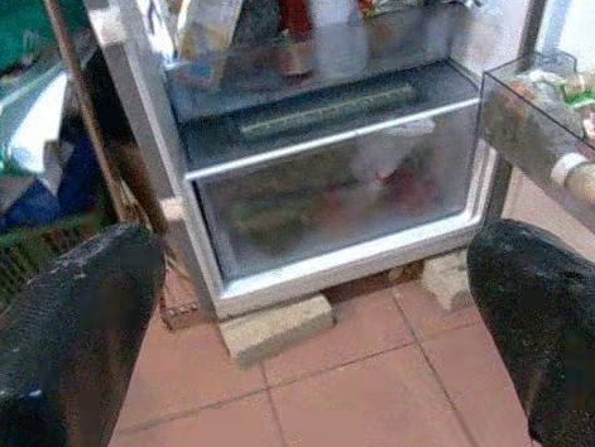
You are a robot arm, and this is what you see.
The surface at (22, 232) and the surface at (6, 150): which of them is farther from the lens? surface at (22, 232)
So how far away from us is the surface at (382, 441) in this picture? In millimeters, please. 841
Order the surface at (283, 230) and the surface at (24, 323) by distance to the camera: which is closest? surface at (24, 323)
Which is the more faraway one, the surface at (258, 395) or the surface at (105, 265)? surface at (258, 395)
